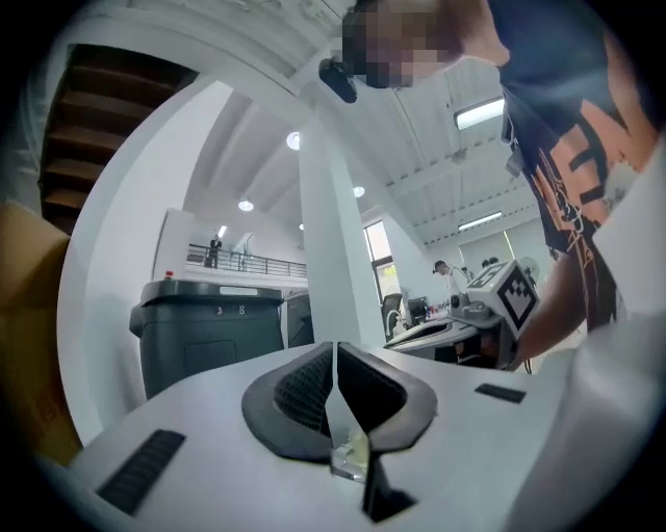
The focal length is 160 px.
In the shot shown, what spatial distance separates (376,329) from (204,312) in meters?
0.616

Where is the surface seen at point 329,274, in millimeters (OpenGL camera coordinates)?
(-22, -38, -633)

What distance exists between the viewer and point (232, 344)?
421 millimetres

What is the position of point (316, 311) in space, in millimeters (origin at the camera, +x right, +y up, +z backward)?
(-77, -197, -655)

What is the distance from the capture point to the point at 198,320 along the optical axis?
354mm

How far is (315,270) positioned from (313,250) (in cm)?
9.2

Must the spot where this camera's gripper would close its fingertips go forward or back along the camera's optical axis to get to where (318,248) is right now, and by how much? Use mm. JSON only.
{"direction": "forward", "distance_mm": 574}

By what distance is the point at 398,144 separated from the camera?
153.2cm

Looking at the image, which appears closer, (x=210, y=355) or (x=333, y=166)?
(x=210, y=355)

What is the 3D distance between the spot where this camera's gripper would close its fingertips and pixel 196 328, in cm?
48.1

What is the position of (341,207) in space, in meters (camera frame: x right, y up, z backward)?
(0.031, 0.254, -0.657)

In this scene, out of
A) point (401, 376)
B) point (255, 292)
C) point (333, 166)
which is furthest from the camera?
point (333, 166)

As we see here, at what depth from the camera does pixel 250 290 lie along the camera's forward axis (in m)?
0.519

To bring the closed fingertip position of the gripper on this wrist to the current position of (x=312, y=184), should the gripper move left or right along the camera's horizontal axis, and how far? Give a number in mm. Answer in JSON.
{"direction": "left", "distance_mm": 125}

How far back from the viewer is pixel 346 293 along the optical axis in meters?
0.574

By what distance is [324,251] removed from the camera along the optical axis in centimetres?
66.5

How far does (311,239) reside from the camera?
2.371 feet

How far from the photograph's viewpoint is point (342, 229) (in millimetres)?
619

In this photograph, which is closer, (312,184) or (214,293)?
(214,293)

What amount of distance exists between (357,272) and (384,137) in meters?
1.757

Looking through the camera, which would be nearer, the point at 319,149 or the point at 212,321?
the point at 212,321

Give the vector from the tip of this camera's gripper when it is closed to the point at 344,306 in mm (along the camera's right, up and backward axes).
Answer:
(30, -97, -460)

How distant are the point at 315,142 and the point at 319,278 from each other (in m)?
0.833

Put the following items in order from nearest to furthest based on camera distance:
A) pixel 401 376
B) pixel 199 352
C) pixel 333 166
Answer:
pixel 401 376 < pixel 199 352 < pixel 333 166

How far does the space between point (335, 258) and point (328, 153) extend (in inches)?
23.00

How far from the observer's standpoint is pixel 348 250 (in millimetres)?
607

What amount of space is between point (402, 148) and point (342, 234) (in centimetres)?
182.2
